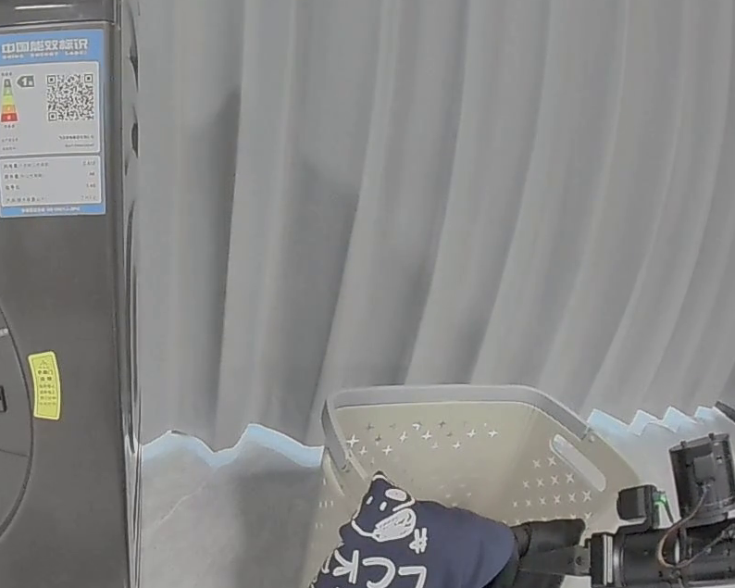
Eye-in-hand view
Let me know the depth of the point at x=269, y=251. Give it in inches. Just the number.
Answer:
36.5
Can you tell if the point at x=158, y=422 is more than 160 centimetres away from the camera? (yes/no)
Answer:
no
